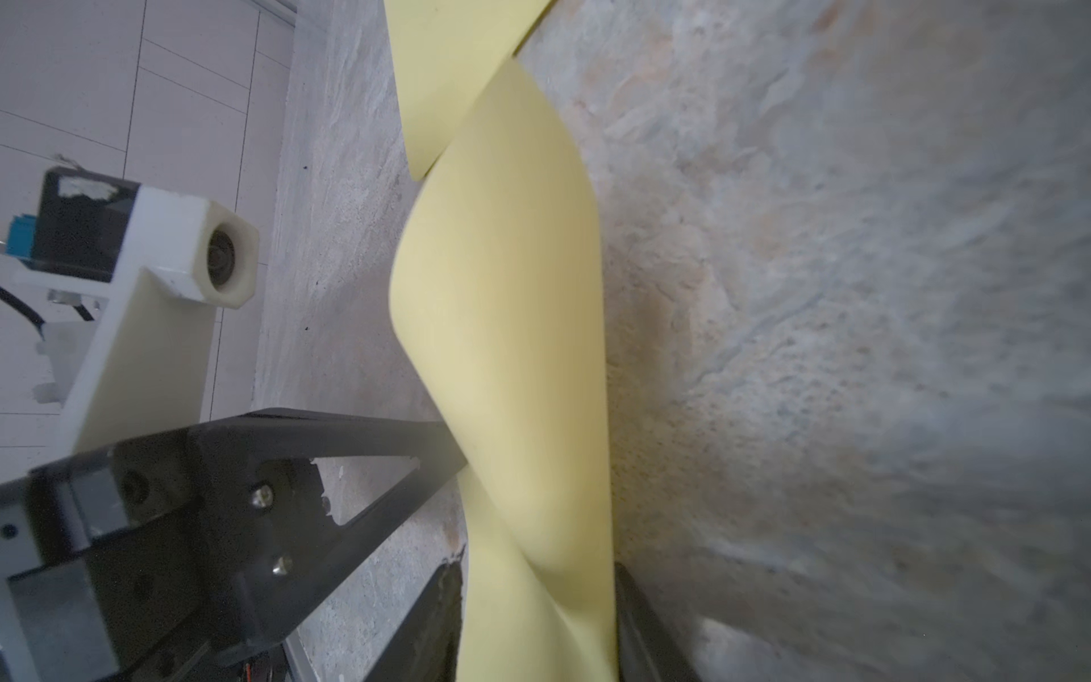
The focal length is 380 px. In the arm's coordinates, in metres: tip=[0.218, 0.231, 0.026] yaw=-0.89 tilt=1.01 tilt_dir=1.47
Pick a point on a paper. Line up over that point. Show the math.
Paper: pixel (452, 38)
Where the gripper would land: (579, 564)
Gap right in the picture: about -0.044 m
Gap up in the picture: about 0.180 m
Picture right, in the arm's axes = (cos(yaw), sin(yaw)) = (cos(-0.89), sin(-0.89)) = (0.629, -0.777)
Picture up, in the arm's axes = (-sin(yaw), cos(yaw)) = (0.777, 0.629)
Move = gap right * picture right + gap up * picture up = -0.044 * (0.629, -0.777) + 0.180 * (0.777, 0.629) = (0.112, 0.147) m
New position = tip + move = (0.218, 0.231) + (0.112, 0.147) = (0.330, 0.378) m
Distance to move = sqrt(0.112^2 + 0.147^2) = 0.185 m
Lined up already (within 0.02 m)? 0.185 >= 0.02, so no
